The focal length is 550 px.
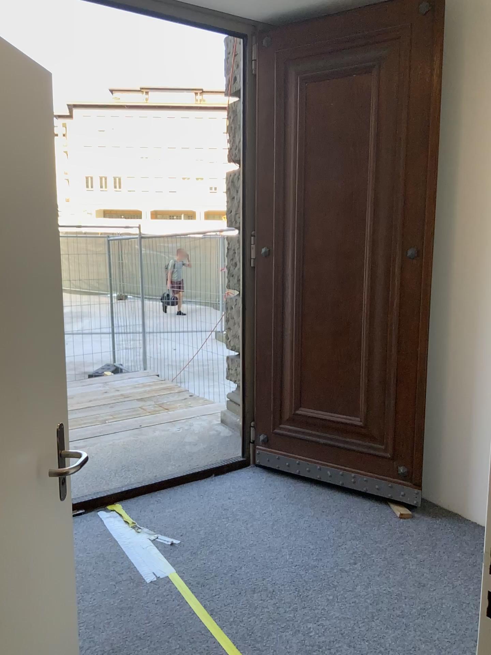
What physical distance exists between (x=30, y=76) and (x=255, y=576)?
2.28m

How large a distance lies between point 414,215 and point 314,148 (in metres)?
0.74

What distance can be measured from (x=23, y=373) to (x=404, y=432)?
97.0 inches

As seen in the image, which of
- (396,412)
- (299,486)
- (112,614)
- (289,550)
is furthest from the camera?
(299,486)

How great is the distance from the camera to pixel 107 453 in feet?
13.0

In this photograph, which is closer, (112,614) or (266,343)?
(112,614)

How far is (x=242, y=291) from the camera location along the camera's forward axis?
381 cm

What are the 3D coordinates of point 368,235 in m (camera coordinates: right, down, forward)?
(0.72, -0.49, 3.16)

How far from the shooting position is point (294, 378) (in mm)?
3543

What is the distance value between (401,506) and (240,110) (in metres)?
2.70

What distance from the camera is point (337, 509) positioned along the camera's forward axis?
127 inches

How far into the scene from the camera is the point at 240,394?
154 inches

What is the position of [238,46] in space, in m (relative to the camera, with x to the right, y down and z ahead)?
(-0.04, -1.80, 3.59)

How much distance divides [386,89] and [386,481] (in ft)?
7.44

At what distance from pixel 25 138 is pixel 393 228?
229 centimetres

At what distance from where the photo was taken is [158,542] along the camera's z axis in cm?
285

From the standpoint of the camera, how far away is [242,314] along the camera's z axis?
3.83 metres

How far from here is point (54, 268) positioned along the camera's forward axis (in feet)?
4.61

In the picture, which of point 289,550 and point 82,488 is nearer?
point 289,550

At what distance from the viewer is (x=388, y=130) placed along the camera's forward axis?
9.96 ft

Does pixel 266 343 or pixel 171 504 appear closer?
pixel 171 504

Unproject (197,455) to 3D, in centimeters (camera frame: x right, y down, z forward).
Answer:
(-35, 98, 396)

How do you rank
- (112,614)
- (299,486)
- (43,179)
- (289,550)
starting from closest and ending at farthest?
(43,179)
(112,614)
(289,550)
(299,486)
